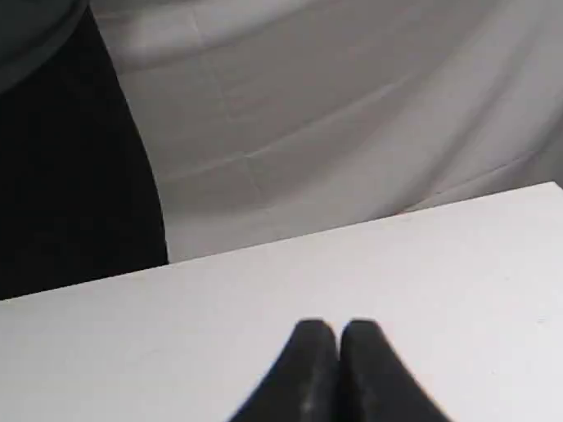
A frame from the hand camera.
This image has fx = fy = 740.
Prompt: Depth to the spot at pixel (320, 75), please. Give it in centimeters. Leave out the unit.
Response: 120.2

Prompt: Who is nearer to the camera, the spot at pixel (227, 15) or the spot at pixel (55, 176)?
Response: spot at pixel (55, 176)

Prompt: Tell me which of the spot at pixel (506, 347) and the spot at pixel (344, 397) sits nearer to the lens.
Response: spot at pixel (344, 397)

Prompt: If you stretched a string from the spot at pixel (344, 397) straight to the spot at pixel (55, 176), how long would it be, in centimeters? Leave out the unit.
Response: 66.3

Prompt: Quick one: depth of the spot at pixel (138, 76), in centimeters? Leave out the unit.
Response: 114.1

Prompt: The spot at pixel (334, 96) — depth, in centimeters? Leave out the unit.
Response: 123.1

